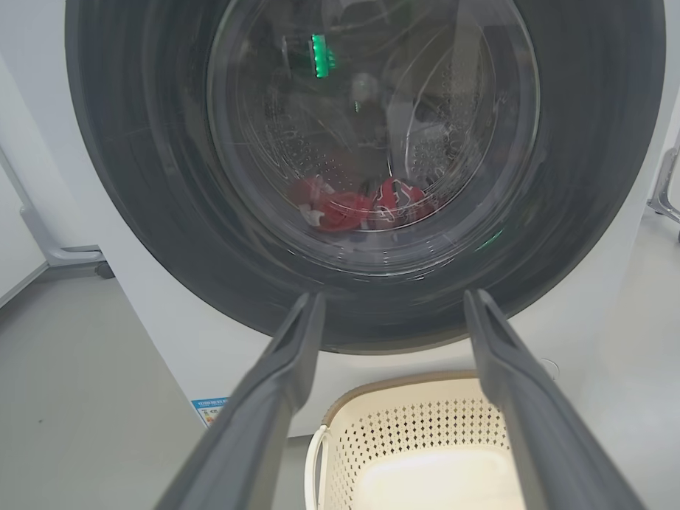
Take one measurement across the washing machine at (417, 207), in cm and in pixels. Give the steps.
True size ≈ 55.3 cm
Opposite edges: (80, 207), (643, 207)
Size in pixels = 643 − 80 = 563 px
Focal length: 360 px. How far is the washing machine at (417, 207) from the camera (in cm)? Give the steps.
Distance from the camera = focal length × true size ÷ size in pixels = 360 × 55.3 ÷ 563 = 35.4 cm
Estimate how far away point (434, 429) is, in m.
0.489
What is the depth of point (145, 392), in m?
0.646
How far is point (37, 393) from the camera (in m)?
0.659
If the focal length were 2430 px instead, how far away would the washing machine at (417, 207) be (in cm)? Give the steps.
Distance from the camera = focal length × true size ÷ size in pixels = 2430 × 55.3 ÷ 563 = 238.7 cm
